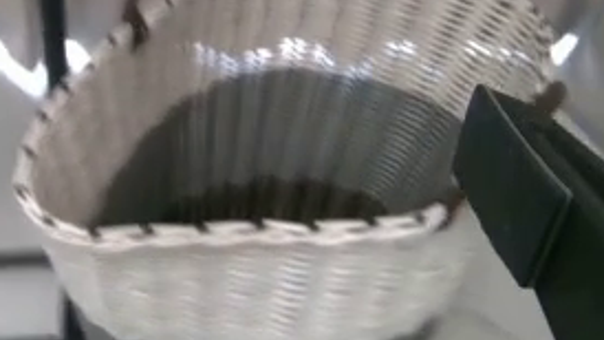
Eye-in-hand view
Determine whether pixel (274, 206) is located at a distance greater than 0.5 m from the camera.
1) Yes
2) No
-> 1)
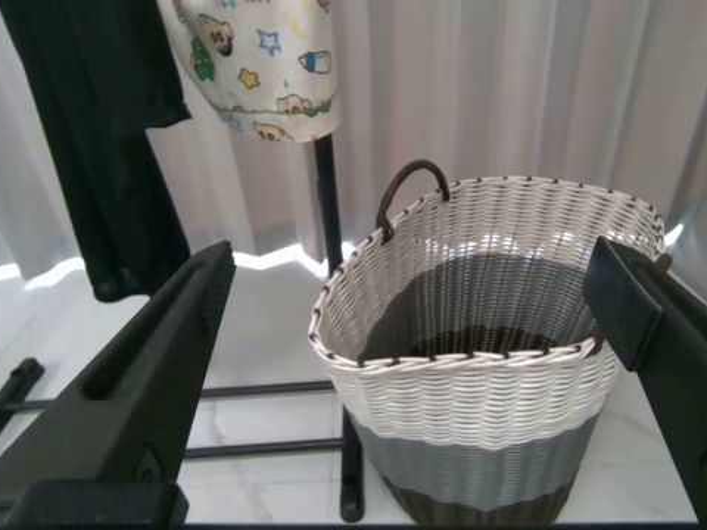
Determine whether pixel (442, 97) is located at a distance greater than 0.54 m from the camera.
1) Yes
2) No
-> 1)
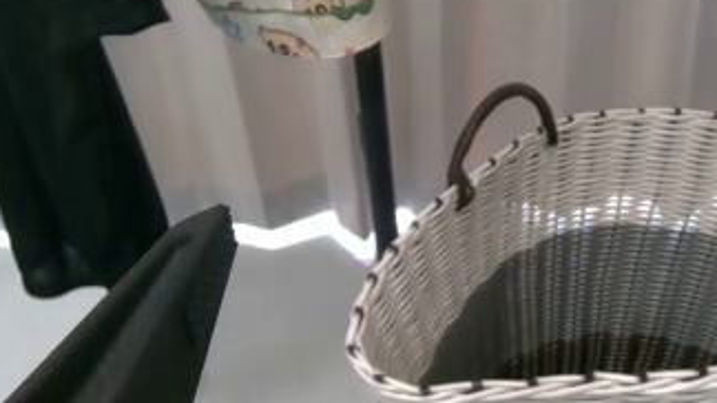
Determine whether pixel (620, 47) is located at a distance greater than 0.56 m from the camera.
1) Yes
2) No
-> 1)
